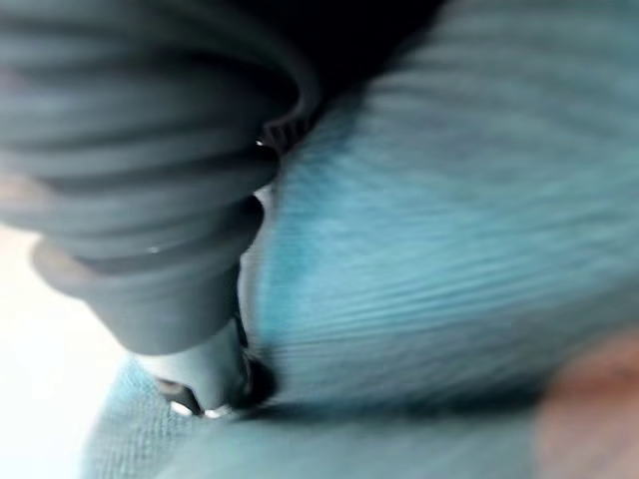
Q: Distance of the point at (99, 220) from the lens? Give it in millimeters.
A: It's about 82 mm away.
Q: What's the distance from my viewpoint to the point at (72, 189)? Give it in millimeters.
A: Approximately 79 mm.
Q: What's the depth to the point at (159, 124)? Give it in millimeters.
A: That's 75 mm.
